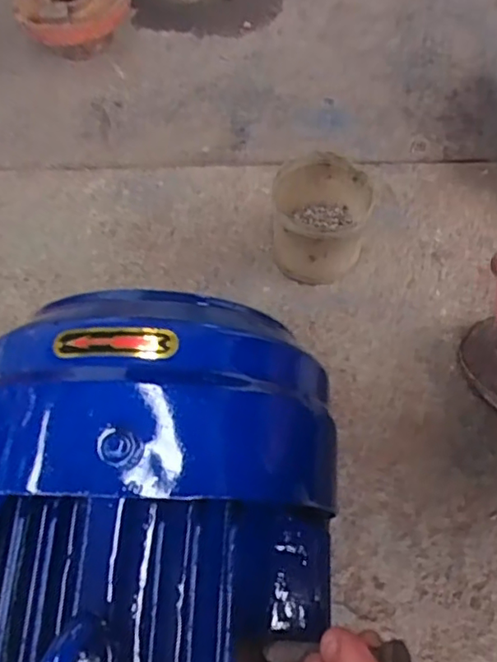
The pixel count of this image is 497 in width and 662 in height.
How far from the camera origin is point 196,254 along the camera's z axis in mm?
717

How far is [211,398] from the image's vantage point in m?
0.275

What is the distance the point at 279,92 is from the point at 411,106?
179mm

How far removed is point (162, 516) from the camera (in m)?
0.270

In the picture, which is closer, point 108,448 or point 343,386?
point 108,448

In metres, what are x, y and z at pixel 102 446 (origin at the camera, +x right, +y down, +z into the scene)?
(-0.063, 0.050, 0.260)

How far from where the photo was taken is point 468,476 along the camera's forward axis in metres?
0.587

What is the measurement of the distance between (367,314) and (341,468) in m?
0.175

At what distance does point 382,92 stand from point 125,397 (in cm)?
68.8

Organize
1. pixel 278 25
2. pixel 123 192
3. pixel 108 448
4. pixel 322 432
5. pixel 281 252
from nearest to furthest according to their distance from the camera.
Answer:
pixel 108 448 < pixel 322 432 < pixel 281 252 < pixel 123 192 < pixel 278 25

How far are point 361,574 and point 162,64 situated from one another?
28.28 inches

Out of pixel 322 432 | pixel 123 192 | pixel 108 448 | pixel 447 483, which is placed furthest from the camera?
pixel 123 192

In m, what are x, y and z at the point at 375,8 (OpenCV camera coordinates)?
(0.190, -0.482, 0.888)

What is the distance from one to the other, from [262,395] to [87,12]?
2.333ft

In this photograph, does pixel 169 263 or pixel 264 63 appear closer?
pixel 169 263

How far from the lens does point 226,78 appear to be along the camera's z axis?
0.839 meters

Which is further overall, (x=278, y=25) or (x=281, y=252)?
(x=278, y=25)

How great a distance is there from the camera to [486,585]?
553mm

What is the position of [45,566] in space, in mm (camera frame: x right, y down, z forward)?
(-87, 102, 259)

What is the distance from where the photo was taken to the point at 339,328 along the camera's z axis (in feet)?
2.186

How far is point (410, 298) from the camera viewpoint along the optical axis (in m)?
0.675

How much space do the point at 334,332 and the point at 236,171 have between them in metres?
0.256

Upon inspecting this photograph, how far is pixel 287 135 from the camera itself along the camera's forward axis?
78.5 cm
